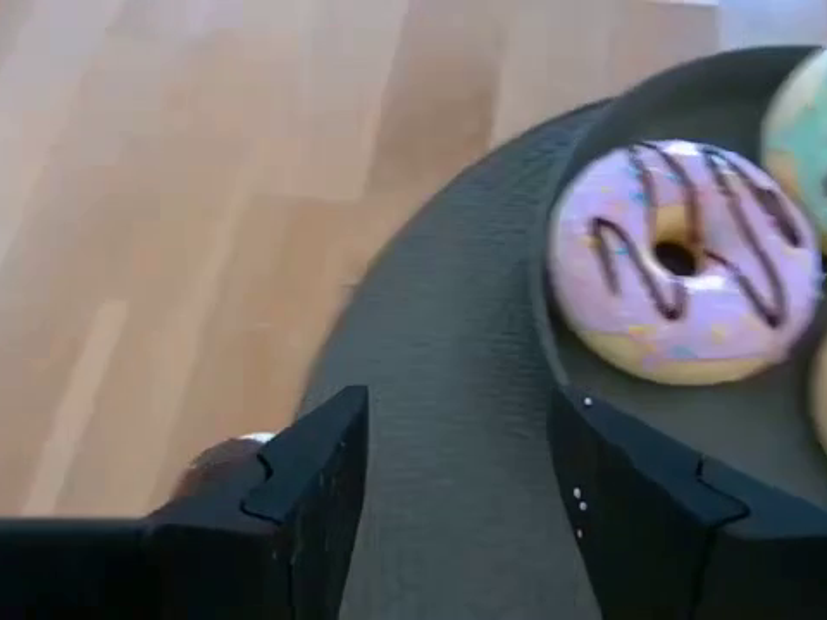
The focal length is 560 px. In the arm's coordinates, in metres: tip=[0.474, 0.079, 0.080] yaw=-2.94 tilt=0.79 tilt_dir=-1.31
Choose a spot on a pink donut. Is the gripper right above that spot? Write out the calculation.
Pink donut: pixel (684, 259)
Spot straight below the gripper: (462, 472)
Gap right in the picture ≈ 0.073 m
Gap up in the picture ≈ 0.061 m
Picture right, in the arm's axes = (cos(yaw), sin(yaw)) = (cos(-2.94), sin(-2.94)) = (-0.980, -0.200)
Picture up, in the arm's axes = (-sin(yaw), cos(yaw)) = (0.200, -0.980)
Move = gap right × picture right + gap up × picture up = 0.073 × (-0.980, -0.200) + 0.061 × (0.200, -0.980) = (-0.059, -0.074) m
Goal = tip + move = (0.474, 0.079) + (-0.059, -0.074) = (0.415, 0.005) m
Distance to move = √((-0.059)² + (-0.074)²) = 0.095 m
Lined up (within 0.02 m)? 0.095 ≥ 0.02, so no
